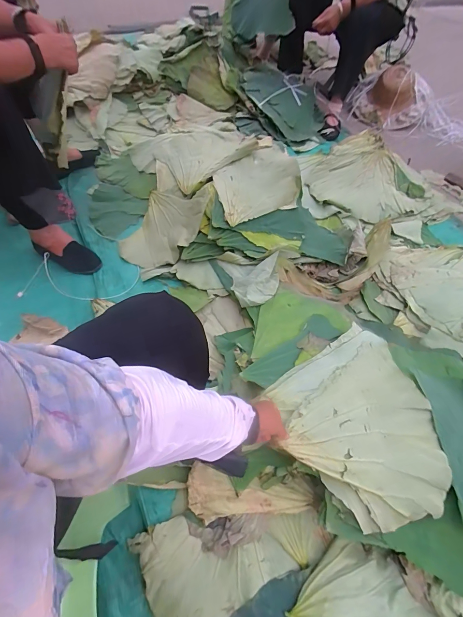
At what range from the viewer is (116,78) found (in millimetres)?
1418

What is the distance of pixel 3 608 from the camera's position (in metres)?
0.15

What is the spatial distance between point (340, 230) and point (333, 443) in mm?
708

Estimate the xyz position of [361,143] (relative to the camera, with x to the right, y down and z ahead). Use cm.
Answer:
(51.7, -65.8, 124.3)

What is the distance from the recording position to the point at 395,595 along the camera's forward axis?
1.859 feet

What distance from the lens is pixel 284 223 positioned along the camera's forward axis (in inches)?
38.58

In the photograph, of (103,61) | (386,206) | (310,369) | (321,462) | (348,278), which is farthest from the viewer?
(103,61)

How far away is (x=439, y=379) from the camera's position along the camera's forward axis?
672 millimetres

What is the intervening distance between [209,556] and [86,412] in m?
0.54

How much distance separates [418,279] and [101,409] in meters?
0.91

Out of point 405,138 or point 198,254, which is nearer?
point 198,254

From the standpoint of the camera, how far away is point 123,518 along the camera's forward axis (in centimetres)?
61.9

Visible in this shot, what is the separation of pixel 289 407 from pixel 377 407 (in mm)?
172

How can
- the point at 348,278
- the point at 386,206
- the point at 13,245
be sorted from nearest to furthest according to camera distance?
the point at 348,278
the point at 13,245
the point at 386,206

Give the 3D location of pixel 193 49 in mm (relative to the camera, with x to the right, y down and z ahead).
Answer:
(-172, -1170, 1411)

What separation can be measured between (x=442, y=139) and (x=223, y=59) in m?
1.10

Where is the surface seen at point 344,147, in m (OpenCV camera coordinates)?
(0.450, -0.642, 1.244)

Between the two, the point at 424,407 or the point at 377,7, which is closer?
the point at 424,407

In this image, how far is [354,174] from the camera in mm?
1177

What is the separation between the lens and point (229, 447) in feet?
1.38

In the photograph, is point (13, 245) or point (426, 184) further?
point (426, 184)

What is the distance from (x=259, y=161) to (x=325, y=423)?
77.7 cm

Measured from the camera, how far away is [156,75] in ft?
4.63
